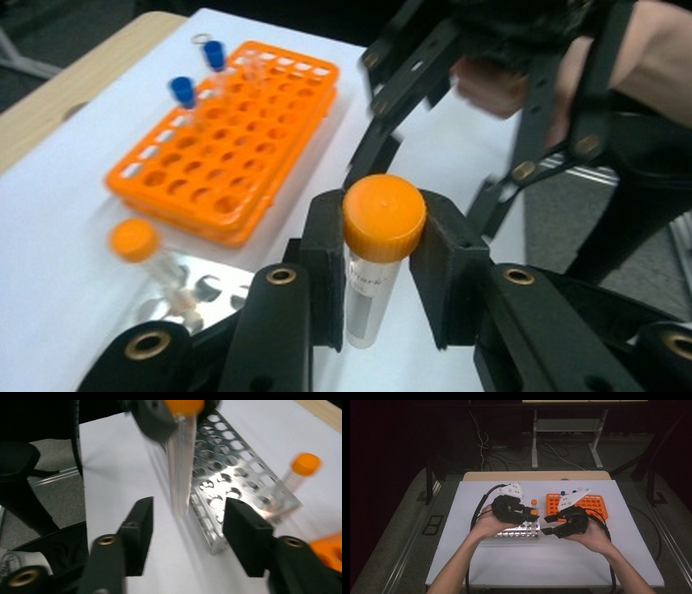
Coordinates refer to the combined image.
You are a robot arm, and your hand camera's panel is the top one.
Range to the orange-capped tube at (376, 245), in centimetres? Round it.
Roughly 9 cm
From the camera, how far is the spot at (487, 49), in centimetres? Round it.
Roughly 15 cm
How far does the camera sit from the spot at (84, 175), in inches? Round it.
Roughly 14 in
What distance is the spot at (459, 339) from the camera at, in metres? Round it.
Roughly 0.08 m
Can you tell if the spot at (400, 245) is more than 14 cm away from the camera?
No
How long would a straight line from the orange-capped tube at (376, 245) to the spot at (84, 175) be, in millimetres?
Roughly 370 mm
